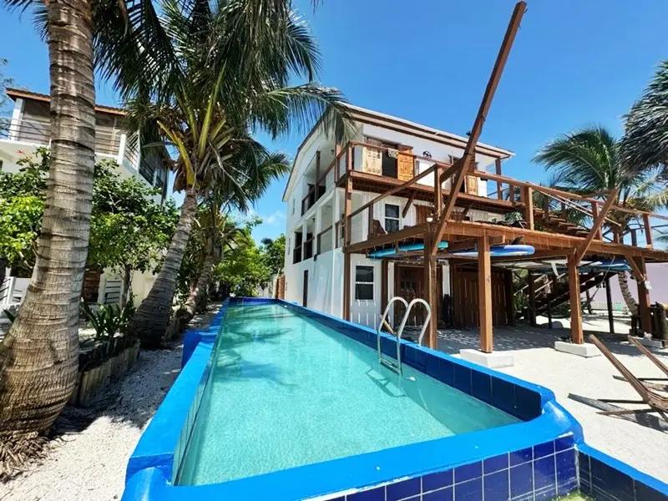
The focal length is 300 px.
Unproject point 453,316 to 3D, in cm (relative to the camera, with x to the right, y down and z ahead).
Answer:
(508, 281, 1266)

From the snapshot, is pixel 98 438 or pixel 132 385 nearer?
pixel 98 438

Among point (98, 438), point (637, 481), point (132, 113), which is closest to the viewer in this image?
point (637, 481)

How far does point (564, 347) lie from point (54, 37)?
12003mm

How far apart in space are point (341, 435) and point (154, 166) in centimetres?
2057

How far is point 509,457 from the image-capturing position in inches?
84.6

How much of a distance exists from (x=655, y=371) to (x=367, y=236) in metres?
8.24

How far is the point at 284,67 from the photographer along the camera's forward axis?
7.70m

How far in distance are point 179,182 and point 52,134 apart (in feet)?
19.2

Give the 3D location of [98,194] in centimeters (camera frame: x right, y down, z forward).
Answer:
(-601, -144, 761)

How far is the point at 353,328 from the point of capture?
27.1ft

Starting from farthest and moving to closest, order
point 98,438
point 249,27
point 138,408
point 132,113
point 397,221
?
point 397,221, point 132,113, point 249,27, point 138,408, point 98,438

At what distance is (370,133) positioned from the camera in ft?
44.2

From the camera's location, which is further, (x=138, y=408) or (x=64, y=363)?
(x=138, y=408)

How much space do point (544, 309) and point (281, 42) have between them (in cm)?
1801

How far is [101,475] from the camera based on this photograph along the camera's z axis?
285 centimetres

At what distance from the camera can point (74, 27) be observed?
3.86m

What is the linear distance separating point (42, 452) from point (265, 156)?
36.8 ft

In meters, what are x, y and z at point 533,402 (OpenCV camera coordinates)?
(2.26, 1.72, 3.38)

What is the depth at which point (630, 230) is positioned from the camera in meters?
10.7

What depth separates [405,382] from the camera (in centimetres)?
542

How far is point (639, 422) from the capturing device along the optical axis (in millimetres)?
3938

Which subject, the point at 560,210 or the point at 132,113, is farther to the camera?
the point at 560,210
